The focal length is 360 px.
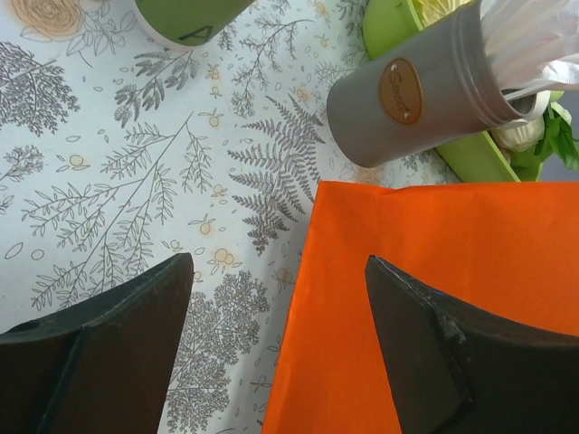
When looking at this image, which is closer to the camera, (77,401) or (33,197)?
(77,401)

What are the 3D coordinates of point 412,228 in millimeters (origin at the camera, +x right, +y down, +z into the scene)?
(89, 6, 244)

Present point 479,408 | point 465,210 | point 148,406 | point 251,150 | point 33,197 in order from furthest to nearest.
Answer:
point 251,150, point 465,210, point 33,197, point 148,406, point 479,408

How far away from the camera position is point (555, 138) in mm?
443

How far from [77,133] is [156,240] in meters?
0.086

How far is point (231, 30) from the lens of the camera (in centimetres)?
31.1

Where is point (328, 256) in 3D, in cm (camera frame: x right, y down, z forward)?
(3.4, 2.7, 26.3)

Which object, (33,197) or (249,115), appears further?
(249,115)

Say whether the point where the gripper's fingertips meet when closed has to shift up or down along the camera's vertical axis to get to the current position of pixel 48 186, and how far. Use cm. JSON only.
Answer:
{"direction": "up", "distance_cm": 3.8}

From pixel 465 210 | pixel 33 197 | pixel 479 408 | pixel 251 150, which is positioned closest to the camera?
pixel 479 408

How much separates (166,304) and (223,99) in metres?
0.221

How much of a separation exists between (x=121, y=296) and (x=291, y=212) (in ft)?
0.774

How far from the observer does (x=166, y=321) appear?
0.117 m

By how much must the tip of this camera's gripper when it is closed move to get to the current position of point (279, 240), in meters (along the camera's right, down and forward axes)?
(-0.002, 0.000, 0.161)

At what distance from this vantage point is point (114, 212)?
23.4 centimetres

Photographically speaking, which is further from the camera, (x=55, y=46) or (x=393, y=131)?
(x=393, y=131)

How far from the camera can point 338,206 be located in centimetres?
27.4

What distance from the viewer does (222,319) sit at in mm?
269

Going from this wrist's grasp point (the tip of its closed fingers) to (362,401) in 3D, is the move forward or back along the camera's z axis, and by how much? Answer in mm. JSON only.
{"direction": "forward", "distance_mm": 70}

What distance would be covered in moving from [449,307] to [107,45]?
0.268 m

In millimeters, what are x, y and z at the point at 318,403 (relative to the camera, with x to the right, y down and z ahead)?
(24, 119, 229)

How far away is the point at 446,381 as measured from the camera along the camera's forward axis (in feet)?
0.256

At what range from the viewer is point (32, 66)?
0.216 m

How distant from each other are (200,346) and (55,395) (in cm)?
20.5

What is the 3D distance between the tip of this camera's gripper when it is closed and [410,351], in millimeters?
65

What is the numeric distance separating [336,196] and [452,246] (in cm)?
9.0

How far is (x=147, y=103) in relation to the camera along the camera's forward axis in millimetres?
257
